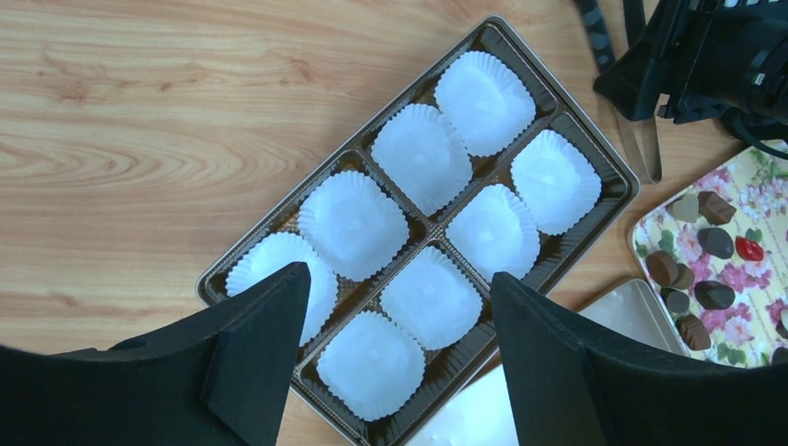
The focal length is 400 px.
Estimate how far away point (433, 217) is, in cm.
34.7
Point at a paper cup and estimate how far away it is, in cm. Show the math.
Pixel: (370, 362)
Opposite edges: (342, 400), (403, 333)
Size in the image = √((403 - 342)² + (400 - 333)²) = 91 px
Actual size ≈ 7.6 cm
Distance = focal length × actual size / size in the image = 400 × 7.6 / 91 = 33.4 cm
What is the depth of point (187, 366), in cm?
6.6
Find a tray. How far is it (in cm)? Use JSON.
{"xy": [455, 361], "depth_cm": 33.7}
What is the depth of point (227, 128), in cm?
34.0
